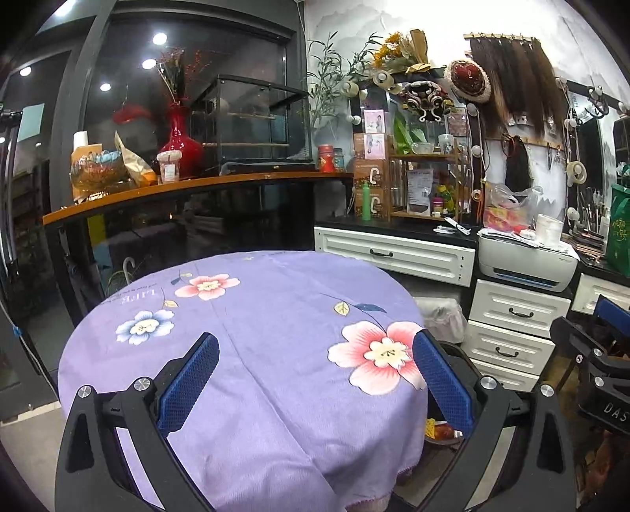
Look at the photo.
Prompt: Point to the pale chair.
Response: no pale chair in this image

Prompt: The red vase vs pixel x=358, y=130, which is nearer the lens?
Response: the red vase

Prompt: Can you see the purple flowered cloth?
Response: yes

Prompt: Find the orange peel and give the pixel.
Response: not found

